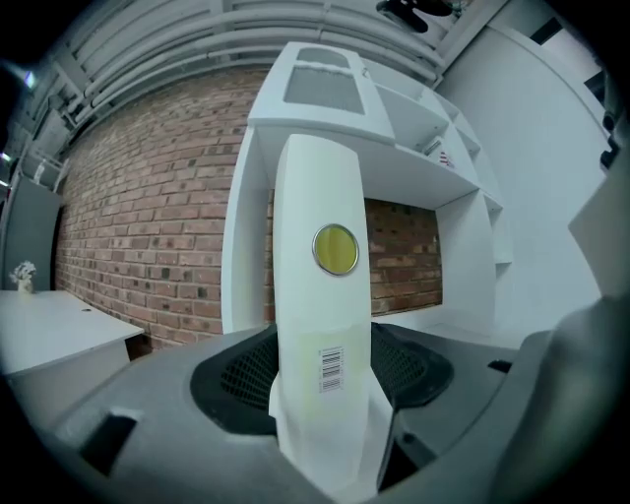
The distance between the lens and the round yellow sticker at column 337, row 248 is 8.1 centimetres.
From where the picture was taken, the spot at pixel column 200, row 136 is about 48.3 centimetres away.
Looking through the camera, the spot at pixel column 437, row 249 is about 62.4 centimetres away.
